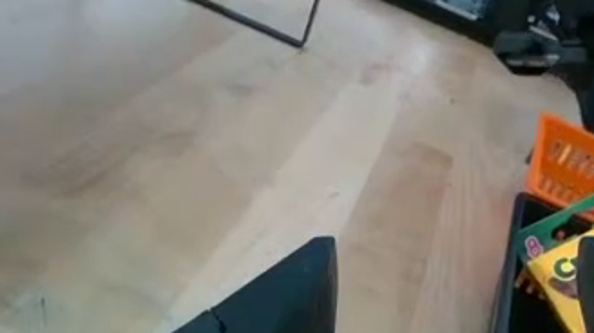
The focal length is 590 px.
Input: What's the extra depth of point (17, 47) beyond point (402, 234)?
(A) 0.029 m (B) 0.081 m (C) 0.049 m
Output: C
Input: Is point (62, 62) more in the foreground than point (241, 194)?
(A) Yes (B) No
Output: B
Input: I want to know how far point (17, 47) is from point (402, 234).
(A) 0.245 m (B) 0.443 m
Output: A
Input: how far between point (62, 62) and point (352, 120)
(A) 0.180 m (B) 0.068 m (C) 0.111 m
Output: A
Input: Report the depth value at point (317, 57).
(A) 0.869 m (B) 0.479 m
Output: B
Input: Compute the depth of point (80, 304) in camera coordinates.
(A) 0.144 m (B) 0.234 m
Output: B
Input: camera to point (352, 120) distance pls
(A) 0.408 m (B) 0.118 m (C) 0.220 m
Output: A
